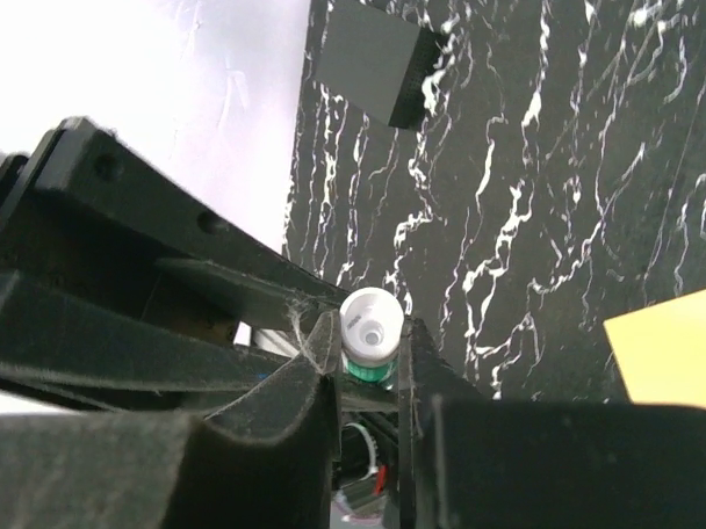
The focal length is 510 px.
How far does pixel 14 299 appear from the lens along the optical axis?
0.125m

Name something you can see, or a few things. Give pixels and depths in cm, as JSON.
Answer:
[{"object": "dark flat block", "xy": [374, 63], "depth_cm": 53.1}]

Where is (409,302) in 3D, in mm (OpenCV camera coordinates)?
(61, 40, 534)

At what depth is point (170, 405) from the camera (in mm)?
159

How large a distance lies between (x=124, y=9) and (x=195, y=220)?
0.558 metres

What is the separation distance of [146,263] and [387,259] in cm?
40.6

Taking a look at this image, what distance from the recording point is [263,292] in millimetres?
170

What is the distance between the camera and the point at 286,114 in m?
0.718

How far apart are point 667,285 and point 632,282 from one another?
0.94 inches

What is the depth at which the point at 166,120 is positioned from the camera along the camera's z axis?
0.657m

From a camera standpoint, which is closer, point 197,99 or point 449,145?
point 449,145

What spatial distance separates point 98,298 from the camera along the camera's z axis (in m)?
0.157

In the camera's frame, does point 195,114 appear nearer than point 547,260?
No

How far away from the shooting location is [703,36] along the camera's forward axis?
30.1cm

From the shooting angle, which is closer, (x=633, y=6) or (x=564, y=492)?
(x=564, y=492)

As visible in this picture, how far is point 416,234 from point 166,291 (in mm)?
370

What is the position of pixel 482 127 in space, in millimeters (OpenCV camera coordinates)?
(118, -125, 448)

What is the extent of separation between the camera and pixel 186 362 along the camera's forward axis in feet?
0.487
